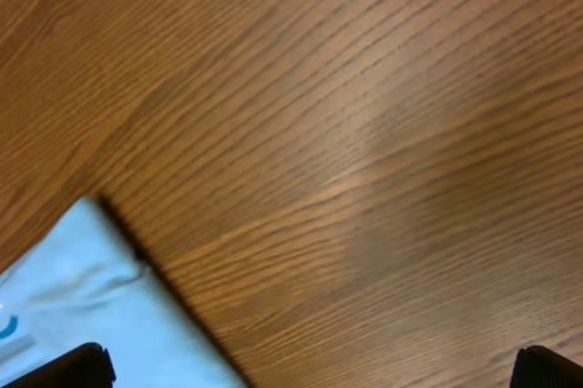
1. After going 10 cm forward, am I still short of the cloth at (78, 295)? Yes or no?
yes
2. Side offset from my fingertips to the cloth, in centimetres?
left: 20.2 cm
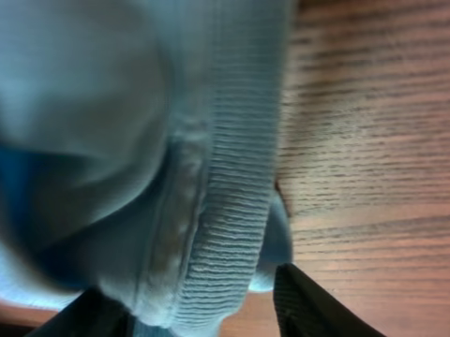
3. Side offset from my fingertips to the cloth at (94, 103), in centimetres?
left: 3.2 cm
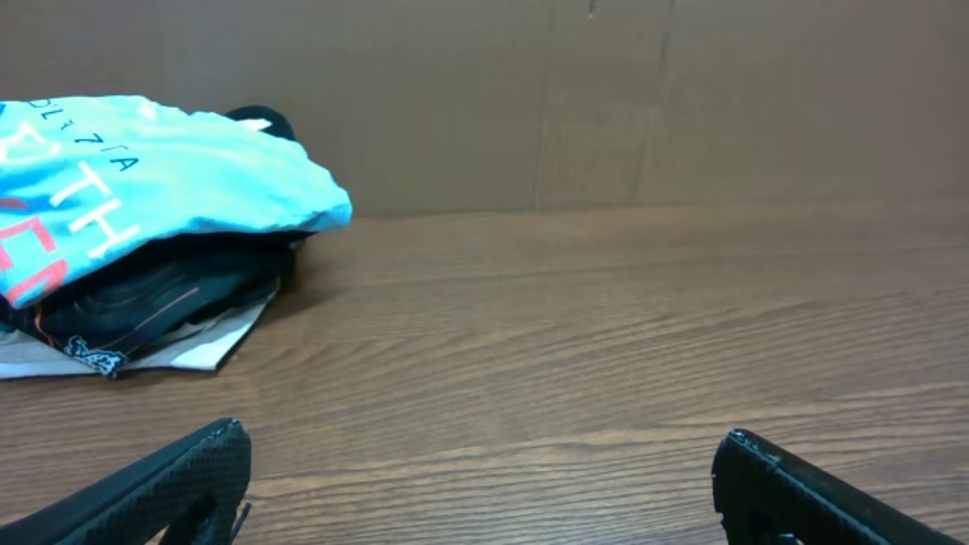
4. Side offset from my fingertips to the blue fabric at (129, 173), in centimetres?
left: 23.4 cm
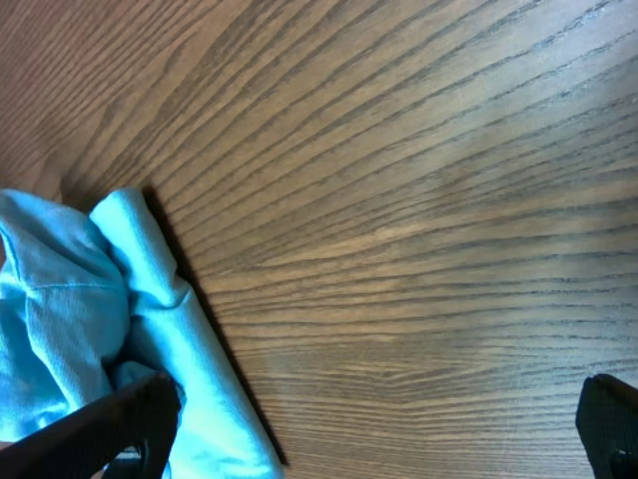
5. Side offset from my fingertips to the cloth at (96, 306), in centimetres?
left: 16.8 cm
